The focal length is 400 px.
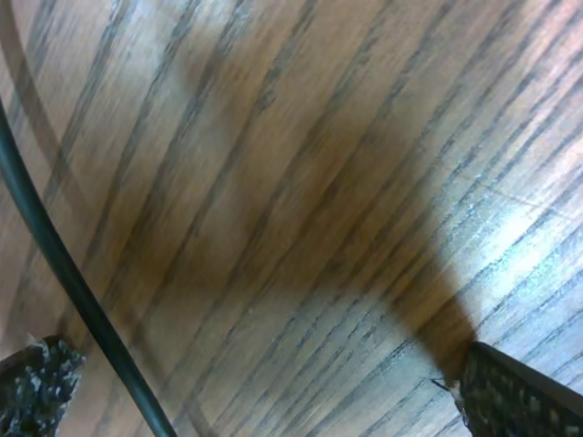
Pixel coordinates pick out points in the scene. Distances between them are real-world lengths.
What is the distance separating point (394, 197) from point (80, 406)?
0.311 ft

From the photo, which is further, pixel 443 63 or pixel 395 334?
pixel 395 334

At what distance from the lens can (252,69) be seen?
72 mm

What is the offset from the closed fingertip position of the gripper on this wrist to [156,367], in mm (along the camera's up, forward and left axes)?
(-2, 1, 29)

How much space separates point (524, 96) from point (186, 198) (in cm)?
6.8

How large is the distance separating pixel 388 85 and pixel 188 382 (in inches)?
3.25

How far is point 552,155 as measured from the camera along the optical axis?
79 mm

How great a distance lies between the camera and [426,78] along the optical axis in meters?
0.073

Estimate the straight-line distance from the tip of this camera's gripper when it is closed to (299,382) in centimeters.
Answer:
1.0

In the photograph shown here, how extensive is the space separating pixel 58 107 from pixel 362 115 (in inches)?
2.29

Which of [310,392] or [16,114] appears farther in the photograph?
[310,392]

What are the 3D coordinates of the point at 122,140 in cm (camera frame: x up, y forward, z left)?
(1.5, 7.6, 3.3)

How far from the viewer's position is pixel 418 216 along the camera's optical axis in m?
0.083

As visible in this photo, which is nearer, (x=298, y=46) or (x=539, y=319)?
(x=298, y=46)

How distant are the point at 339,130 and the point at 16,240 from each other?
7.3 centimetres

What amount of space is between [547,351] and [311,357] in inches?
2.20

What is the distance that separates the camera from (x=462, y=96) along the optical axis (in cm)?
7.4

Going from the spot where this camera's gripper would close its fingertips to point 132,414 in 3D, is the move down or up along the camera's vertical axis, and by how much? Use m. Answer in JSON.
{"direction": "down", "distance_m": 0.017}

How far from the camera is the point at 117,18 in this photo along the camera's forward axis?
0.224ft

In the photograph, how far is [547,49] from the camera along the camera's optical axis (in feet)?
0.236

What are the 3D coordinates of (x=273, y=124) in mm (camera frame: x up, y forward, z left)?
(18, 75, 3)

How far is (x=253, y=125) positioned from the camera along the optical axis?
0.248 ft

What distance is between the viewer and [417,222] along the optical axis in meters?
0.083

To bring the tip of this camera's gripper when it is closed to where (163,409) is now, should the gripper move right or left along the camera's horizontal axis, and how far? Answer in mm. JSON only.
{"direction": "left", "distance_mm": 28}

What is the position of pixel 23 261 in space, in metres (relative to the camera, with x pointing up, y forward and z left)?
(-0.010, 0.085, 0.060)
